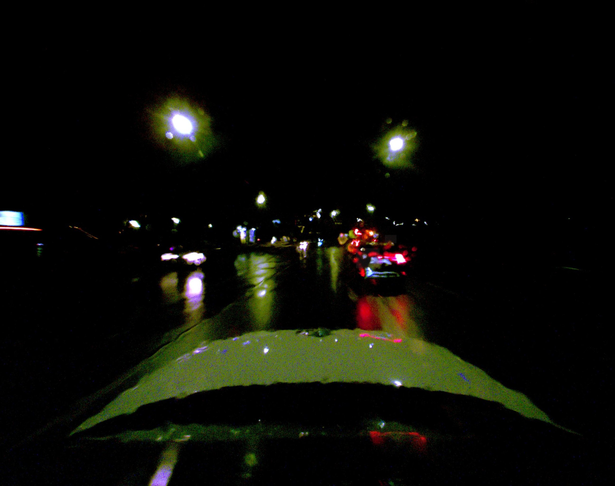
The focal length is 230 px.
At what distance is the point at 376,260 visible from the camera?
7.47 meters

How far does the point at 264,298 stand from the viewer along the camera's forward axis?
6599mm

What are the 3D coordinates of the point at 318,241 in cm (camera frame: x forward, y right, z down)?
(5604, 163, -2)

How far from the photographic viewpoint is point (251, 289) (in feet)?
24.7

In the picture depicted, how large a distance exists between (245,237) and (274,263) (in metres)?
59.3

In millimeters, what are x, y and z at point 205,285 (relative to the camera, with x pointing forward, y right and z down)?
(8483, -3906, 1580)

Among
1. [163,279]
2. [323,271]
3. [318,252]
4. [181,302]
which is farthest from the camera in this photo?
[318,252]

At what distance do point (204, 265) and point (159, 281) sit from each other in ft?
16.2

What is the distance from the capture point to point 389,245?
7.61 m

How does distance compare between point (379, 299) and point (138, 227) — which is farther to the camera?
point (138, 227)

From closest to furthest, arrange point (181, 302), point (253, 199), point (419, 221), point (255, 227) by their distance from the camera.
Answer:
1. point (181, 302)
2. point (419, 221)
3. point (253, 199)
4. point (255, 227)

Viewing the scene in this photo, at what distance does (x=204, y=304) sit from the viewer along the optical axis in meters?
5.86

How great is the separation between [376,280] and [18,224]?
25.0m

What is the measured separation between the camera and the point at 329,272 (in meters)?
11.9

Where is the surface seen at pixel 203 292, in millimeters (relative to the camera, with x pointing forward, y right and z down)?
(7240, -3420, 1595)

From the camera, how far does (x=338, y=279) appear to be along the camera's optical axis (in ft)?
32.3

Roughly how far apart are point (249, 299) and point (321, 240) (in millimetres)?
49788

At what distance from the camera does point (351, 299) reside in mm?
6459

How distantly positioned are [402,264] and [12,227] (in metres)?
25.1

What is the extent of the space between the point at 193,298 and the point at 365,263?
17.4 ft

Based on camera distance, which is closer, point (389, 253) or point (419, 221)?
point (389, 253)

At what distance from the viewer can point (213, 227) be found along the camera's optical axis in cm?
6476

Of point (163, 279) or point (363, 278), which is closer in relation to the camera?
point (363, 278)
